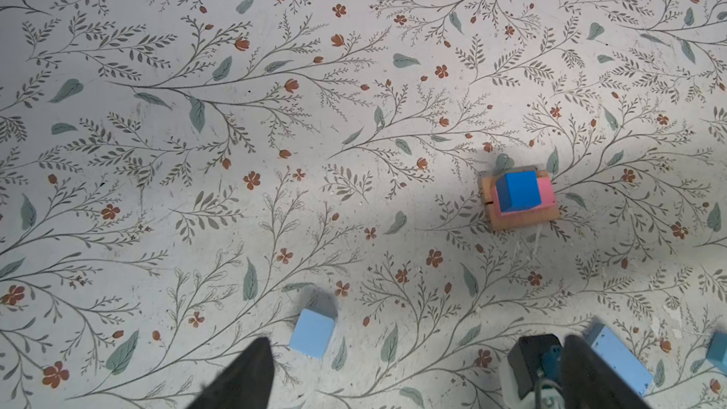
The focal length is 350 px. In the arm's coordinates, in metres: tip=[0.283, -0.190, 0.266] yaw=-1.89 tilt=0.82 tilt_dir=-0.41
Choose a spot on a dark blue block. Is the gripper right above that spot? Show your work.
Dark blue block: pixel (517, 189)
Going straight down, the gripper lands at: (384, 314)
Error right in the picture ≈ 0.117 m
Error up in the picture ≈ 0.100 m
Picture right, in the arm's axes = (cos(yaw), sin(yaw)) = (cos(-1.89), sin(-1.89)) = (-0.314, -0.949)
Picture up, in the arm's axes = (-sin(yaw), cos(yaw)) = (0.949, -0.314)
Move = error right × picture right + error up × picture up = 0.117 × (-0.314, -0.949) + 0.100 × (0.949, -0.314) = (0.058, -0.142) m
Target = tip + move = (0.283, -0.190) + (0.058, -0.142) = (0.341, -0.332) m
Distance to move = √(0.058² + (-0.142)²) = 0.153 m
Lined up (within 0.02 m)? 0.153 ≥ 0.02, so no
